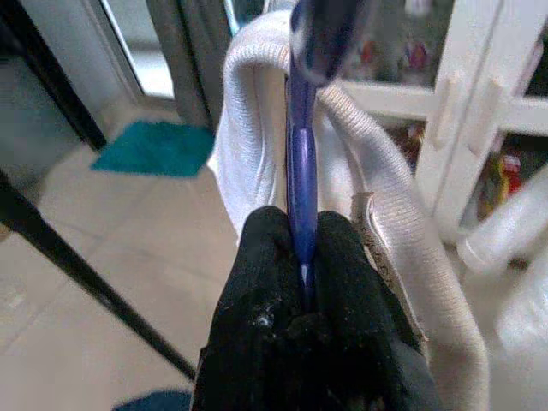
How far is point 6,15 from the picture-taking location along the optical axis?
3.474 feet

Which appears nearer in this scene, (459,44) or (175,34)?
(459,44)

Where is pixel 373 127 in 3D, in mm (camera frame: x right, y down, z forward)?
(26, -20, 90)

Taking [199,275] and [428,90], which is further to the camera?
[199,275]

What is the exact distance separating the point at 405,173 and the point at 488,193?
81.2 cm

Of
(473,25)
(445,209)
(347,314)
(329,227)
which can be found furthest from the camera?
(445,209)

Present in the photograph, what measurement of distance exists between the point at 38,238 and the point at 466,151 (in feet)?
2.269

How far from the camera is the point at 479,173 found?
26.56 inches

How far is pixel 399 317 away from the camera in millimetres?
65

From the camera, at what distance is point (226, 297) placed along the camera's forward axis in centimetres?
6.6

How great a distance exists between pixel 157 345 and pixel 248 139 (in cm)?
48.9

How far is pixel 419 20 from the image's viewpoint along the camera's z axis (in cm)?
62.4

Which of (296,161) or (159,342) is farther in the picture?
(159,342)

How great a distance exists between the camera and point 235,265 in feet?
0.235

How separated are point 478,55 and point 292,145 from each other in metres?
0.589

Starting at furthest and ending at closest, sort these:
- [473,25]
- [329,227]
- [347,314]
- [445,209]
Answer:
[445,209], [473,25], [329,227], [347,314]

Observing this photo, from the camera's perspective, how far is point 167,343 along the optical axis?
1.730 feet

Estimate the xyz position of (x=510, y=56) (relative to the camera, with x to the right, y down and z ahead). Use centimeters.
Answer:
(35.8, -22.0, 51.2)

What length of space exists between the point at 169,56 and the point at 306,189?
1117mm

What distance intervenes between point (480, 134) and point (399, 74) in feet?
0.752

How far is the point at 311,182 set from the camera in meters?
0.078

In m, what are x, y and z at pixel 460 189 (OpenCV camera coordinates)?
(0.396, -0.027, 0.722)

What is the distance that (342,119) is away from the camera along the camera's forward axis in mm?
89
